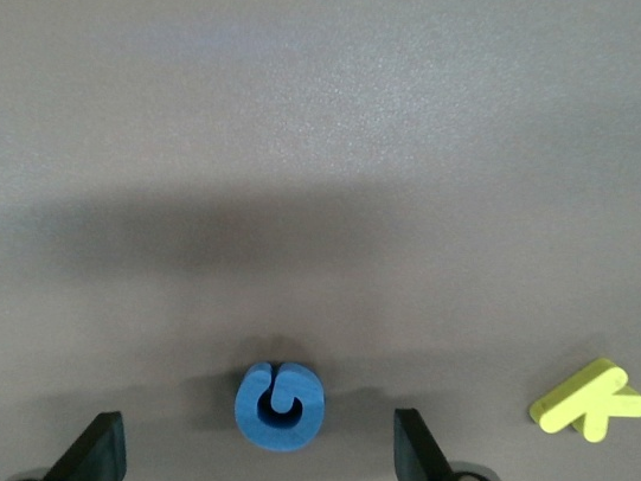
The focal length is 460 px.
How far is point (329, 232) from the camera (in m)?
0.154
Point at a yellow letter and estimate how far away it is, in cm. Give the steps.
Location: (594, 399)
Edge pixels: (569, 378), (606, 433)
Apparent size = √((606 - 569)² + (433 - 378)²) = 66 px
Physical size ≈ 2.1 cm
Distance = focal length · physical size / apparent size = 460 · 2.1 / 66 = 14.6 cm
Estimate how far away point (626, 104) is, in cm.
14.4
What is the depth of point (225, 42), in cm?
14.4
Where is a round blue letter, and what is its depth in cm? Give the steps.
Location: (277, 408)
Edge pixels: (235, 407), (324, 407)
Apparent size = 324 - 235 = 89 px
Physical size ≈ 3.1 cm
Distance = focal length · physical size / apparent size = 460 · 3.1 / 89 = 16.0 cm
